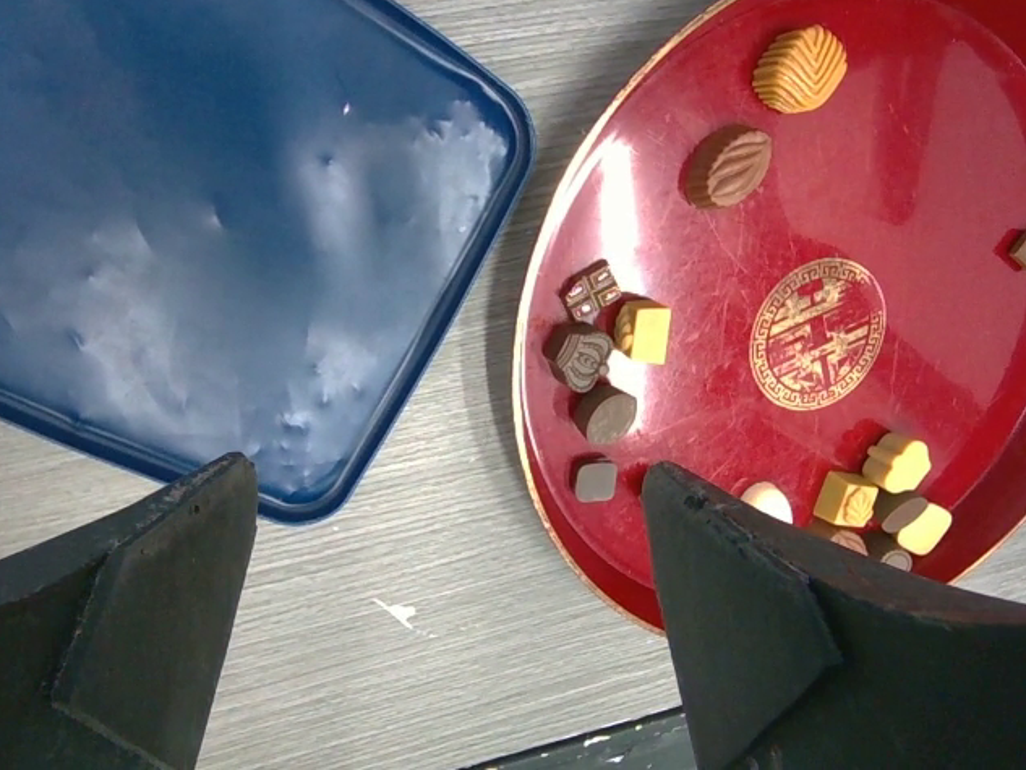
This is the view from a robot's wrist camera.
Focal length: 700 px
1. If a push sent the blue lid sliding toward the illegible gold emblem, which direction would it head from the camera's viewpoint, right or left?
Right
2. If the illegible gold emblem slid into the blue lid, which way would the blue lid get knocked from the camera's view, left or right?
Left
